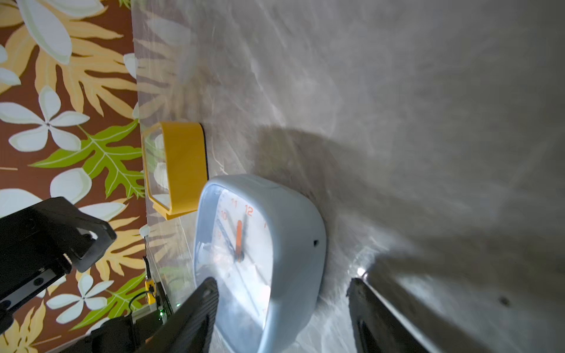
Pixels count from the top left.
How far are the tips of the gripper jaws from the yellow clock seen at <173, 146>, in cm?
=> 17.7cm
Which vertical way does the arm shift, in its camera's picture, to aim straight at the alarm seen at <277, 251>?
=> up
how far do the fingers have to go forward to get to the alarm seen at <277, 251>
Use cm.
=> 0.5cm
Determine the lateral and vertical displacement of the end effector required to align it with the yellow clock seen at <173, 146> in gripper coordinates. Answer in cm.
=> 11.3cm to the left; 2.1cm up
